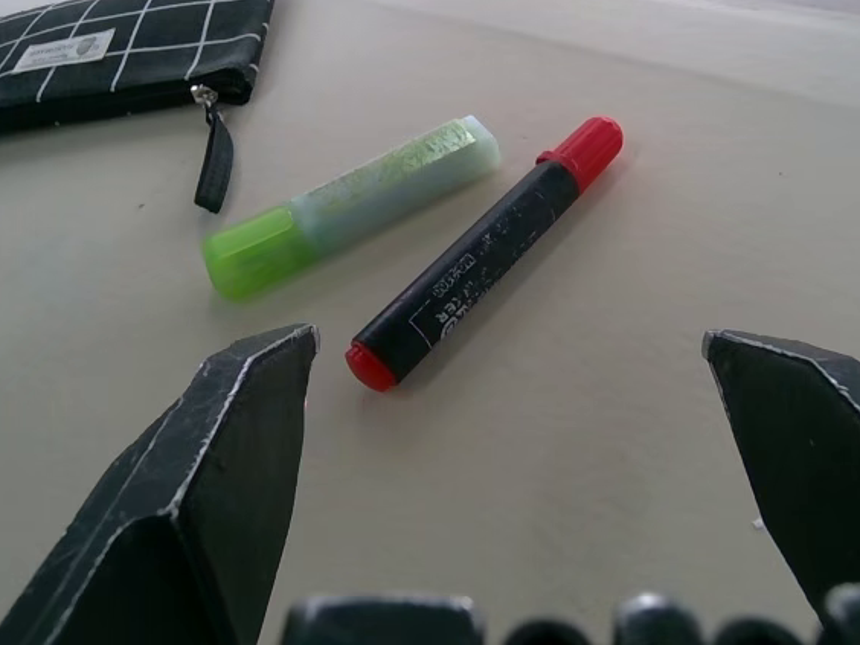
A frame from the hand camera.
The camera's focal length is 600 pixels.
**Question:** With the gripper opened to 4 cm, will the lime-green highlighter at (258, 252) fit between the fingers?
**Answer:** Yes.

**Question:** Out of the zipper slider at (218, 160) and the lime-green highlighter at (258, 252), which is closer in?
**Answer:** Should be the lime-green highlighter.

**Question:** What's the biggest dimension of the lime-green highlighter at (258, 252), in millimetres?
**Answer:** Roughly 111 mm.

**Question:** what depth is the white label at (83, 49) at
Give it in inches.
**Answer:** Roughly 12.2 in.

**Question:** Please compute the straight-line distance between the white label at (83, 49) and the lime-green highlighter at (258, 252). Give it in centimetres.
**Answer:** About 20.0 cm.

